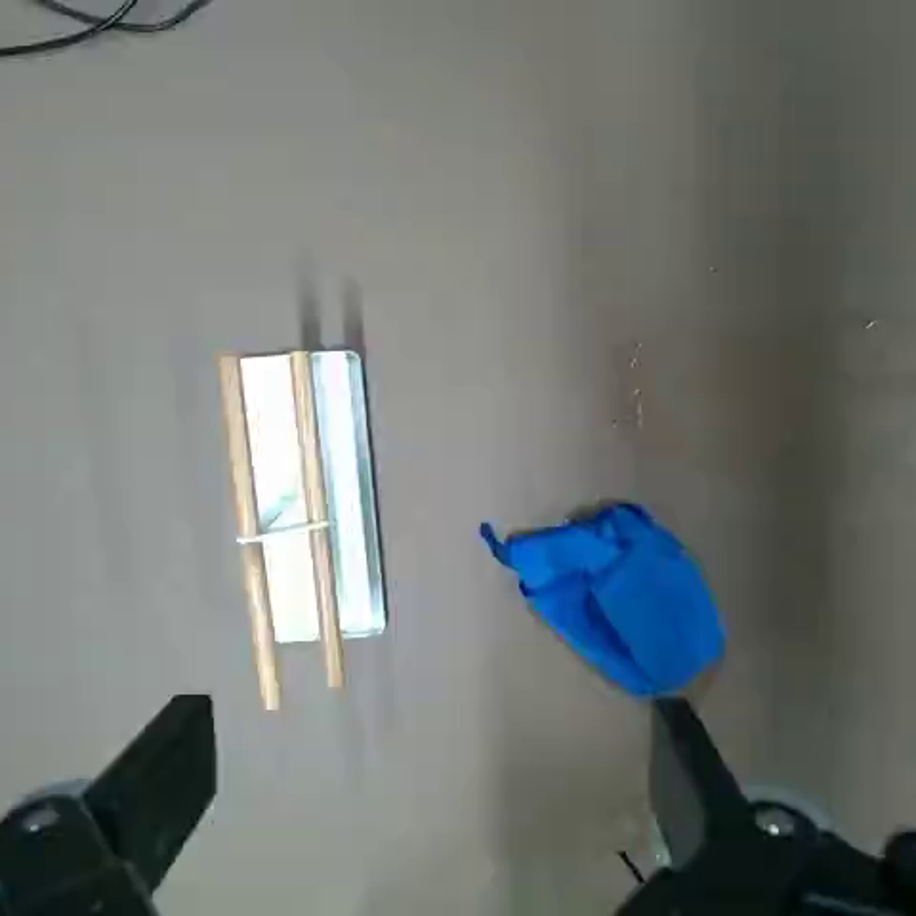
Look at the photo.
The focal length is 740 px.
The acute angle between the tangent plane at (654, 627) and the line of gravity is 81°.
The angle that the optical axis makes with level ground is 82°.
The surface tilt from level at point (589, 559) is 11°.
